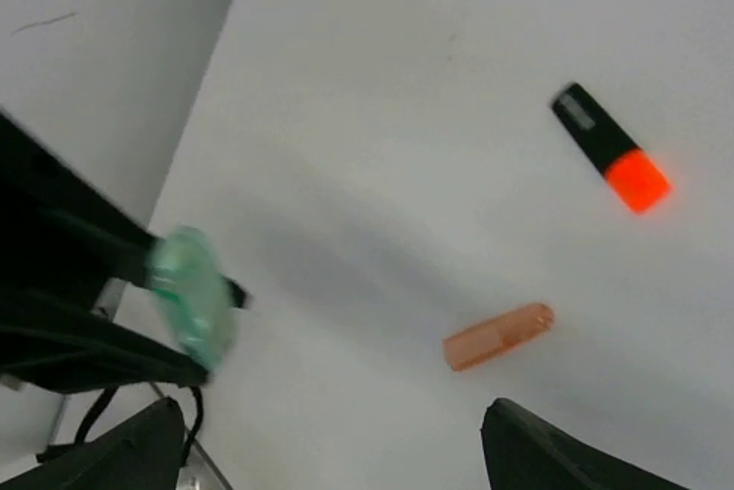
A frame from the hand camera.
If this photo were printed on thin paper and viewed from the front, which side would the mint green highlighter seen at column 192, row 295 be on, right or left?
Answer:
Left
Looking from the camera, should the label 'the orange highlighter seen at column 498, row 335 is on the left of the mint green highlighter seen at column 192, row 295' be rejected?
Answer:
Yes
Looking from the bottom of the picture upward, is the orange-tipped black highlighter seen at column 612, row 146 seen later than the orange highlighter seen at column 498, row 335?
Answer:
Yes
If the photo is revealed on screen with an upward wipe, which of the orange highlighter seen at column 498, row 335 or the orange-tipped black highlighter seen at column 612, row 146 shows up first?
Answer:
The orange highlighter
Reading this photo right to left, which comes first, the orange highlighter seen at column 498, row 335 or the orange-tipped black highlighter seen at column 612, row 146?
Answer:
The orange-tipped black highlighter
